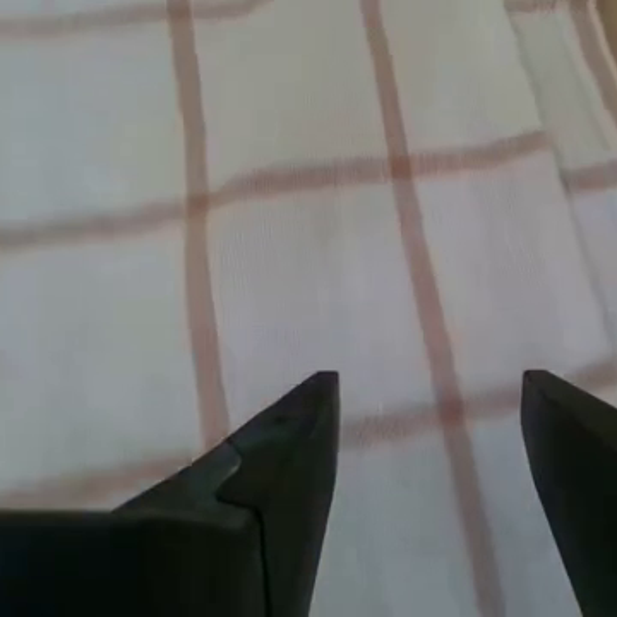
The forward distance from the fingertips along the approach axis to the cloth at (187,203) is 5.8 centimeters.
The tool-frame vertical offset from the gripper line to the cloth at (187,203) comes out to 3.0 centimeters up.
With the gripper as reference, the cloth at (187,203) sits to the left.
